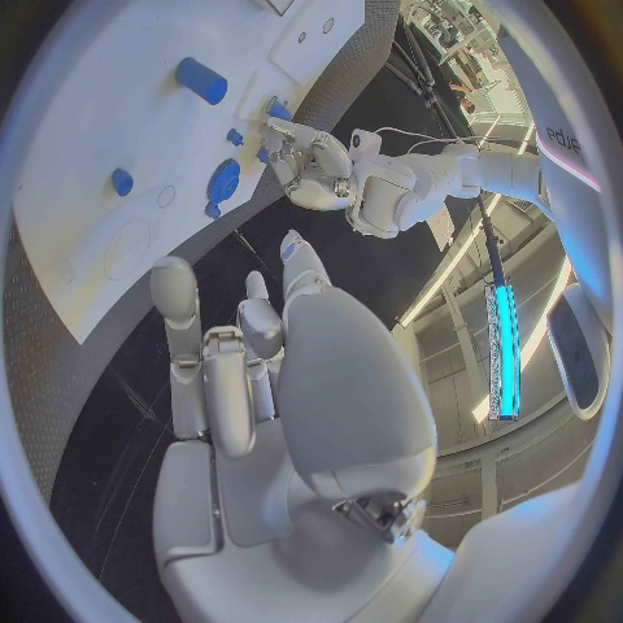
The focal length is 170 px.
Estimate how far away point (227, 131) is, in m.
0.16
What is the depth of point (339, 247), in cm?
108.0
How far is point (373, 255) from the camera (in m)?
1.09
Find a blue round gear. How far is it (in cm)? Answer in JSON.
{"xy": [222, 179], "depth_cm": 20.3}
